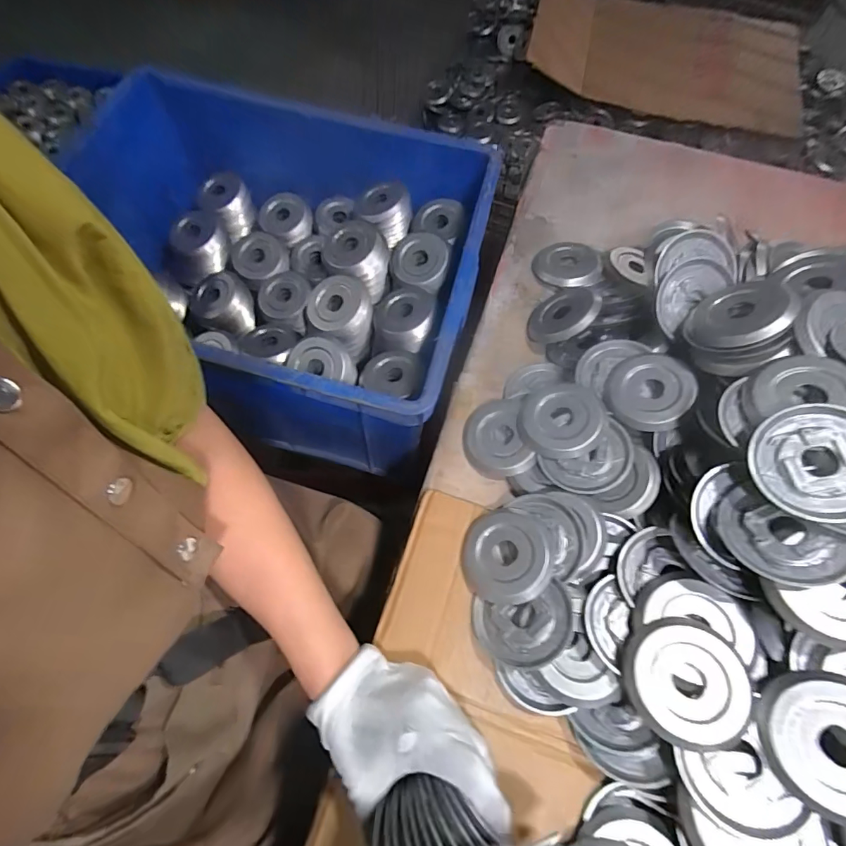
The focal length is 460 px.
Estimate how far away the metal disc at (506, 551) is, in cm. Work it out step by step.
Endpoints: (506, 510), (506, 605)
Actual size ≈ 8.6 cm
Size in pixels = 605 - 510 = 95 px
Depth = focal length · actual size / size in pixels = 460 · 8.6 / 95 = 41.6 cm
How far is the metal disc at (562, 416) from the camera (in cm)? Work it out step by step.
Endpoints: (517, 421), (606, 421)
Actual size ≈ 9.0 cm
Size in pixels = 606 - 517 = 89 px
Depth = focal length · actual size / size in pixels = 460 · 9.0 / 89 = 46.5 cm
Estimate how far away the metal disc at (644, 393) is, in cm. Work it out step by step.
Endpoints: (602, 394), (697, 394)
Actual size ≈ 9.4 cm
Size in pixels = 697 - 602 = 95 px
Depth = focal length · actual size / size in pixels = 460 · 9.4 / 95 = 45.5 cm
